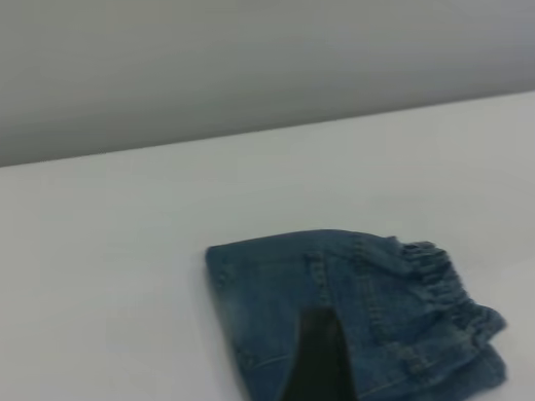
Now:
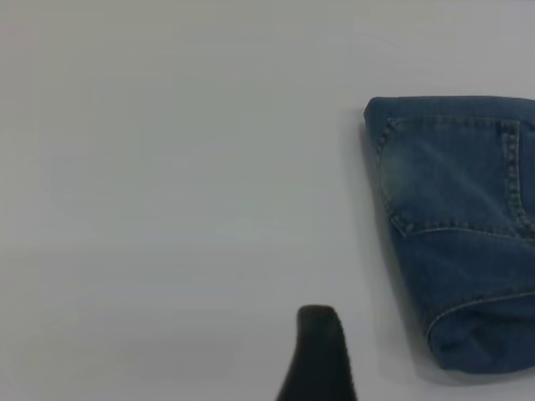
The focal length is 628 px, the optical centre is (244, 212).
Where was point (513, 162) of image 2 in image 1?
[323, 285]
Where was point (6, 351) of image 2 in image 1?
out of view
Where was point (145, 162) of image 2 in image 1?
[18, 350]
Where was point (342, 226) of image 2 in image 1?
[198, 369]
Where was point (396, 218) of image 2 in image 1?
[240, 355]
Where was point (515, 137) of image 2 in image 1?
[321, 264]
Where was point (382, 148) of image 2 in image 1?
[220, 293]
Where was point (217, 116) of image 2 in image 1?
[78, 289]
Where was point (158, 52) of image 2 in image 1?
[16, 238]
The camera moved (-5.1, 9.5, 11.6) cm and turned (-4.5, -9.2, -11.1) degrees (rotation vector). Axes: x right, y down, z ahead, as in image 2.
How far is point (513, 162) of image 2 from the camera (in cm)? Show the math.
In image 1: (323, 285)
Lens distortion: small
Without the rotation = (323, 285) rotated by (4.5, 9.2, 11.1) degrees = (416, 261)
Disparity in y = 261 - 162 = 99 px
Pixels from centre = 261 - 212 = 49 px
Depth = (focal length * move down - pixels from centre * move ahead) / disparity = (628 * 9.5 - 49 * 11.6) / 99 = (5966 - 568.4) / 99 = 5397.6 / 99 = 54.5 cm
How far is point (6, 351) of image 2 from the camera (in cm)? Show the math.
In image 1: out of view, so can't triangulate
Estimated depth: about 44.4 cm
